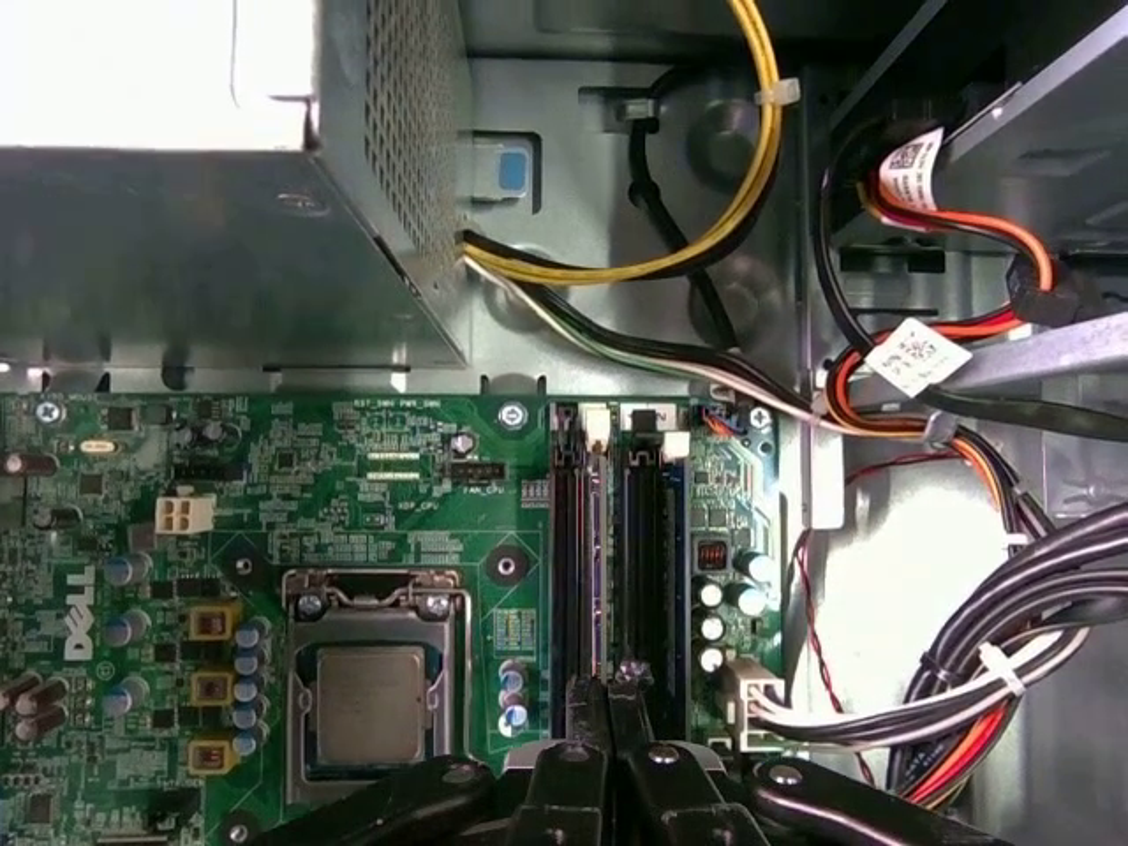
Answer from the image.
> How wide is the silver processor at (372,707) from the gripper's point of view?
3.1 cm
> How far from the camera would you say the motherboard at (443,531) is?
20.3 cm
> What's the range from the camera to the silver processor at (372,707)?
19.4 cm
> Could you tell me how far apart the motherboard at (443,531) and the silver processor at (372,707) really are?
5.2 cm
